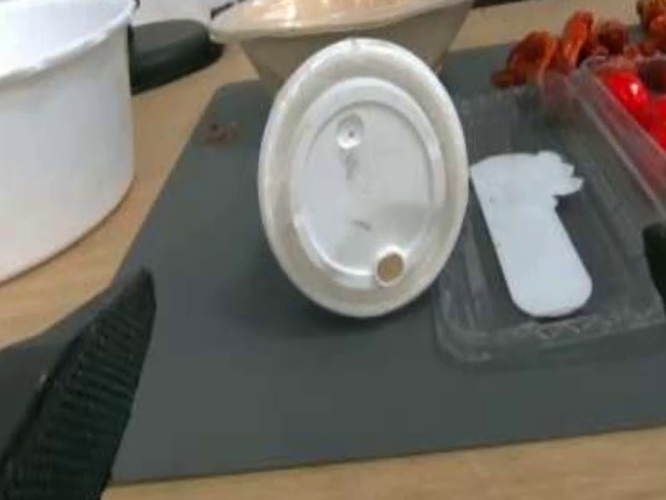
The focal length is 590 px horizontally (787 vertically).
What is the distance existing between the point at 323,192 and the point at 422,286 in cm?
5.4

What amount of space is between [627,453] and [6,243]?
31.9 cm

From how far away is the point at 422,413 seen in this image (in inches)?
8.65

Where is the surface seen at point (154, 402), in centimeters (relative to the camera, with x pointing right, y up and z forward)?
(-7.4, -4.7, 25.0)

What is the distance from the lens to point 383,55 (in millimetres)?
242

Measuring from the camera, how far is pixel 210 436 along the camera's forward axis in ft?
0.75

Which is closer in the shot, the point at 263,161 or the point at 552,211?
the point at 263,161

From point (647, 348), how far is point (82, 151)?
1.010 ft

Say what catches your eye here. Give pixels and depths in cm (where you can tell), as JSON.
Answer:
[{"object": "white cup lid", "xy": [363, 174], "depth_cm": 24.3}, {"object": "beige paper bowl", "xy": [360, 9]}]

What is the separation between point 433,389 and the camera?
0.23m

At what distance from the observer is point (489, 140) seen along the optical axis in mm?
372

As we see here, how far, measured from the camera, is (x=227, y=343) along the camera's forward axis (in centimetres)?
27.1

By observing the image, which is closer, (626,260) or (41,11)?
(626,260)

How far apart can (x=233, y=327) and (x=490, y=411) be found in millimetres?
122

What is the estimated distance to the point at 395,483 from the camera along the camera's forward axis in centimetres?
20.0

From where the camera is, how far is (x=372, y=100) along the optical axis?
0.24m

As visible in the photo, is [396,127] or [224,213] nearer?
[396,127]

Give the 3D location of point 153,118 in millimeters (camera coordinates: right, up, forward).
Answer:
(-161, 88, 532)
